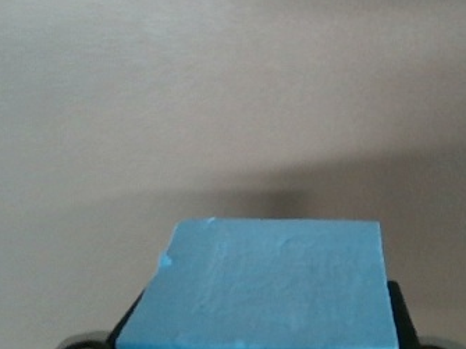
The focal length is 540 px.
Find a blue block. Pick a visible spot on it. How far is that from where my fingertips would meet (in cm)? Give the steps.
Where the fingertips would meet: pixel (273, 326), depth ≈ 16.4 cm
Blue block: pixel (258, 345), depth ≈ 11.4 cm
Forward = object depth − fingertip depth = 11.4 − 16.4 = -5.0 cm
Right of the fingertips ≈ 0.0 cm
Down from the fingertips ≈ -1.5 cm
Straight-line distance = √(forward² + right² + down²) = √((-5.0)² + 0.0² + (-1.5)²) = 5.2 cm
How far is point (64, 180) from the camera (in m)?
0.203
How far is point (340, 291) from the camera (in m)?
0.130
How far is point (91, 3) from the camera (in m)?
0.185
